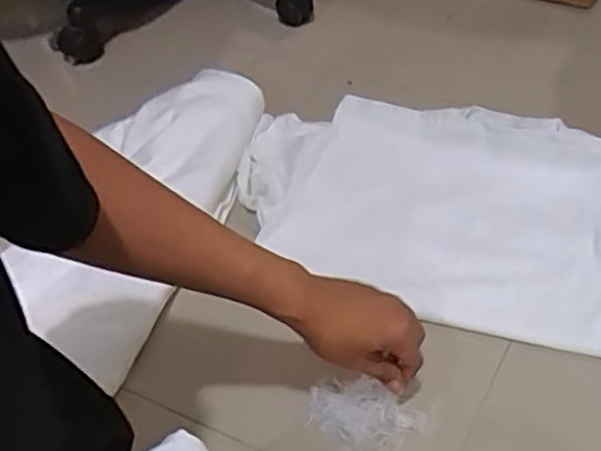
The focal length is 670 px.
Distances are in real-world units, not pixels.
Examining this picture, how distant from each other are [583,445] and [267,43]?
0.924 meters

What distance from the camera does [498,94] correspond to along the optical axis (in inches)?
46.78

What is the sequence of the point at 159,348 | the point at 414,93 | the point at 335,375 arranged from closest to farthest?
the point at 335,375
the point at 159,348
the point at 414,93

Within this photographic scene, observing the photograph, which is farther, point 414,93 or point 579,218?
point 414,93

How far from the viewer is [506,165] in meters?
0.843

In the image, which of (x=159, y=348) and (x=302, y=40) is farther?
(x=302, y=40)

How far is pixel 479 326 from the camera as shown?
28.01 inches

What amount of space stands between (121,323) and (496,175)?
18.66 inches

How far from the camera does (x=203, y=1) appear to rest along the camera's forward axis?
1326 mm

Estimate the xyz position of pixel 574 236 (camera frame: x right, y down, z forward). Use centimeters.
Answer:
(31.9, 1.2, 73.6)

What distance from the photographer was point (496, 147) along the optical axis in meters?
0.869

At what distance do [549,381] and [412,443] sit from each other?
158 millimetres

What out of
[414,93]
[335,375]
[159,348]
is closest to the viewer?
[335,375]

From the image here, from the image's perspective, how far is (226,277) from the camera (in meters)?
0.541

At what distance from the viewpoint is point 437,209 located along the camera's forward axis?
832 millimetres

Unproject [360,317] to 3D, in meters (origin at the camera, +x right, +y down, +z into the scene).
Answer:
(0.053, 0.079, 0.572)

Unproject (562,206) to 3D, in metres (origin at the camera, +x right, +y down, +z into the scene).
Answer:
(0.315, -0.024, 0.764)

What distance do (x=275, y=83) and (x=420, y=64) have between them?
265 mm

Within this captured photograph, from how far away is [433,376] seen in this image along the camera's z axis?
68.3 centimetres

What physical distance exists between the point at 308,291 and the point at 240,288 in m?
0.055

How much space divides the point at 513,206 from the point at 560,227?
0.070m

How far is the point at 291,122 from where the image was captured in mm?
988
